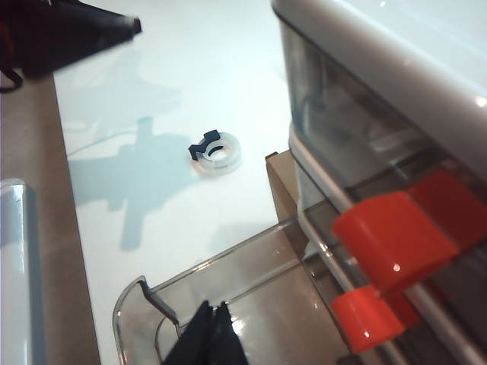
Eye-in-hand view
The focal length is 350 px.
* **the tape at [217, 154] distance from fingertips (centimetres):** 30.5
